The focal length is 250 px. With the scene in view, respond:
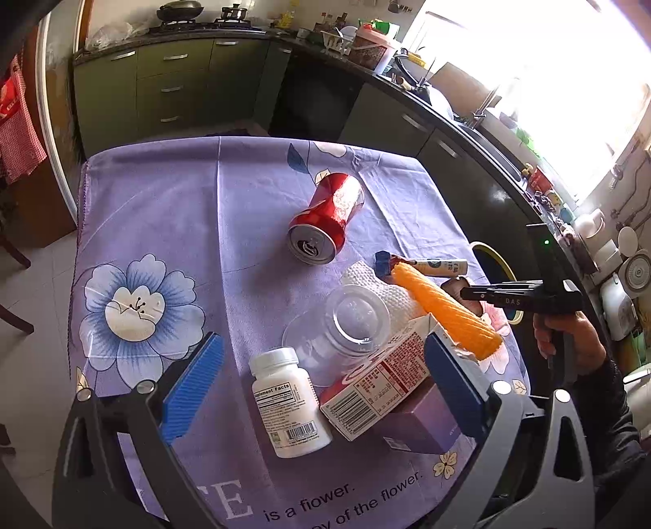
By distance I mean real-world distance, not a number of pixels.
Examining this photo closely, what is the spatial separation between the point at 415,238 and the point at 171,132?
1701 mm

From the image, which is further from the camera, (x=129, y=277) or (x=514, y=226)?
(x=514, y=226)

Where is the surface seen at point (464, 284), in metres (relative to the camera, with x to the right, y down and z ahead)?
(0.196, 0.025, 0.308)

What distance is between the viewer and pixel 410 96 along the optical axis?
31.17 inches

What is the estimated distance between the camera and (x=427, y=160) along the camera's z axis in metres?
0.86

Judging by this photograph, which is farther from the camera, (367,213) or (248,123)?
(248,123)

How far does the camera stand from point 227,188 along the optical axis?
30.6 centimetres

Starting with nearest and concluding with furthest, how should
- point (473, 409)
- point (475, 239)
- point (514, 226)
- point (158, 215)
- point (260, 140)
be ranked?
point (473, 409) < point (158, 215) < point (260, 140) < point (514, 226) < point (475, 239)

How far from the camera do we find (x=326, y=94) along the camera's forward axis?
106.6 centimetres

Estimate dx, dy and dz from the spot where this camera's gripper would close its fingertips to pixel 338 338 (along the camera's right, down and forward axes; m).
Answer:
(0.010, 0.013, 0.030)

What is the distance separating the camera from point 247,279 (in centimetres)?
24.9

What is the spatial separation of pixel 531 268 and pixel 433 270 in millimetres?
734

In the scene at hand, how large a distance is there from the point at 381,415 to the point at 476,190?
0.88m

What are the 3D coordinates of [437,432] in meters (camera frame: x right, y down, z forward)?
(0.086, 0.125, 0.144)

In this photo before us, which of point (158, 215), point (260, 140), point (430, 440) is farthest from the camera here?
point (260, 140)

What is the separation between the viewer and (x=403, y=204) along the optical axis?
1.391 ft

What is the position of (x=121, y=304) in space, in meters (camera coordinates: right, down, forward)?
(-0.196, 0.037, 0.183)

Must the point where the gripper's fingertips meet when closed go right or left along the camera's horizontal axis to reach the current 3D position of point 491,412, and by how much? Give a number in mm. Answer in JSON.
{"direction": "right", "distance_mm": 56}

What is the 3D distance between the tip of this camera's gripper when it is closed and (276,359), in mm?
68

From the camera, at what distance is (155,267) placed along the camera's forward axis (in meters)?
0.22

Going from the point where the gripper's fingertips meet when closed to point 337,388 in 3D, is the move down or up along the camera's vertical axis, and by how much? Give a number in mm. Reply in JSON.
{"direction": "down", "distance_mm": 62}

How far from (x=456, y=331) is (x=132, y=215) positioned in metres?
0.38

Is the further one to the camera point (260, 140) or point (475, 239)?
point (475, 239)

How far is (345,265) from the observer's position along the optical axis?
301mm

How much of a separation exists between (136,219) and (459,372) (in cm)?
33.1

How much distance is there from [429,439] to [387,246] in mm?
258

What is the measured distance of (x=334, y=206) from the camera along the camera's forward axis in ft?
0.83
